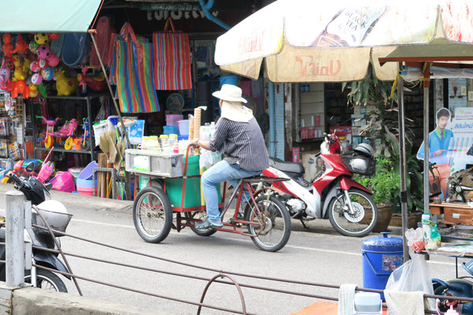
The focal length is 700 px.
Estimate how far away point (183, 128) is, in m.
12.859
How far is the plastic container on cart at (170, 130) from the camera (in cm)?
1327.3
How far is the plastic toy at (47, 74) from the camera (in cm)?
1377.3
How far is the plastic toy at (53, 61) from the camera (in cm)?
1356.2
